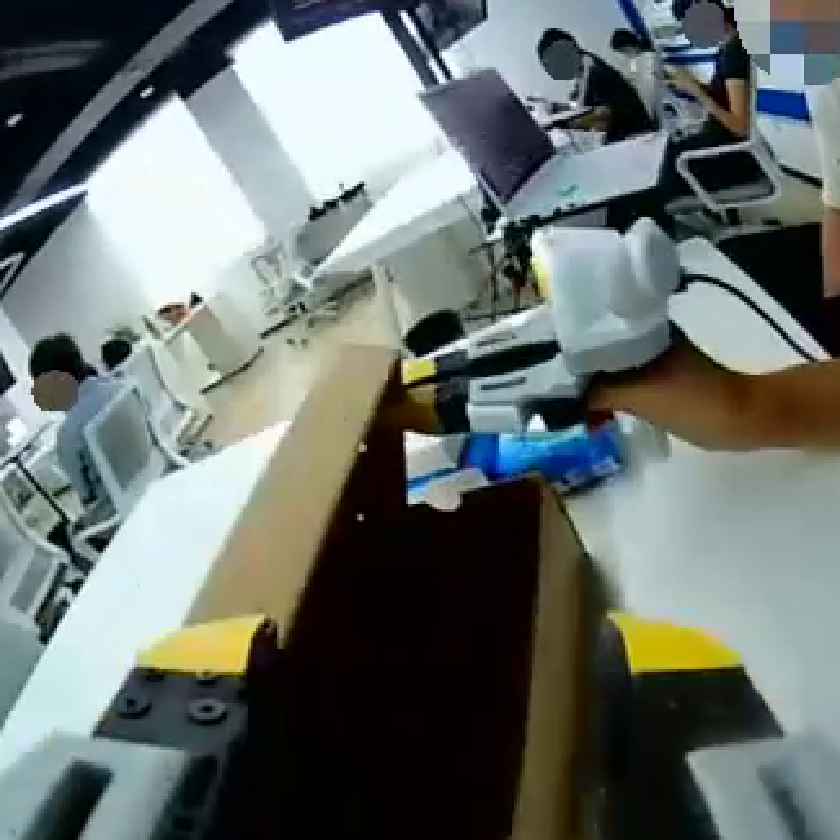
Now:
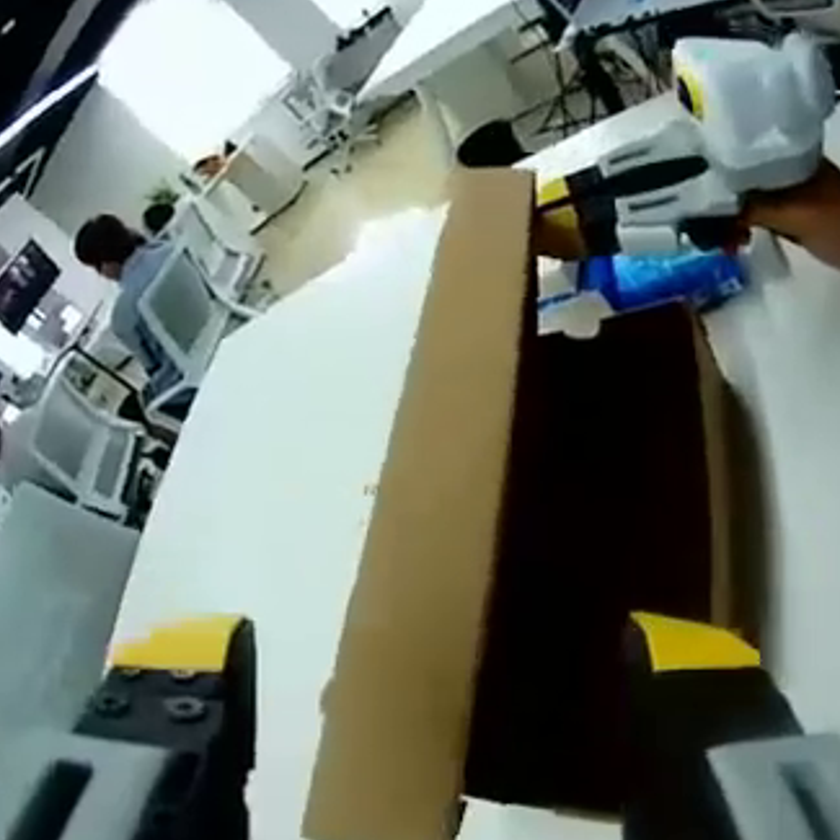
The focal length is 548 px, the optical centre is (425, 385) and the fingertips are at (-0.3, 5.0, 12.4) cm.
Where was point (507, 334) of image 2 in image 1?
[326, 496]
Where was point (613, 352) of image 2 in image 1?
[470, 522]
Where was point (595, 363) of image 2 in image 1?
[453, 531]
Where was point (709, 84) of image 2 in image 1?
[552, 270]
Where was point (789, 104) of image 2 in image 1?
[624, 288]
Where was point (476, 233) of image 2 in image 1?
[331, 403]
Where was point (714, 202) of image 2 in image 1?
[556, 384]
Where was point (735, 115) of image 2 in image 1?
[574, 300]
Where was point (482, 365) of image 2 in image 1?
[297, 524]
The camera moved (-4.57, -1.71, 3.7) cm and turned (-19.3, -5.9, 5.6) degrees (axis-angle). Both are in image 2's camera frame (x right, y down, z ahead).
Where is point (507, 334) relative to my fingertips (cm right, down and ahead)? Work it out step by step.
Same point in image 1: (326, 496)
Lens distortion: small
Corrected for the turn = (326, 496) rotated by (19.3, 5.9, -5.6) degrees = (387, 316)
Parallax in x = 387 - 507 = -120 px
Pixels from centre = 387 - 425 = -38 px
Depth = (focal length * move right - pixels from centre * move ahead) / parallax = (548 * (-4.57) - (-38) * 3.7) / (-120) = (-2504.36 - (-140.6)) / (-120) = -2363.76 / (-120) = 19.7 cm
Right of the camera = (x - centre x) * depth / focal length = (507 - 425) * 19.7 / 548 = 2.9 cm
Down from the camera = (y - centre y) * depth / focal length = (334 - 385) * 19.7 / 548 = -1.8 cm
From the fingertips = (right, down, depth) - fingertips = (2.9, -1.8, 19.7) - (-0.3, 5.0, 12.4) = (3.2, -6.8, 7.3) cm
Would closing now pinch that exact spot? no
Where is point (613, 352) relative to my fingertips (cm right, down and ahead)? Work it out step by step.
Same point in image 1: (470, 522)
Lens distortion: too large to triangulate
Depth ~ 32.8 cm
Right of the camera ~ 11.8 cm
Down from the camera ~ -2.0 cm
From the fingertips = (right, down, depth) - fingertips = (11.8, -2.0, 32.8) - (-0.3, 5.0, 12.4) = (12.1, -7.0, 20.4) cm
Would closing now pinch that exact spot? no
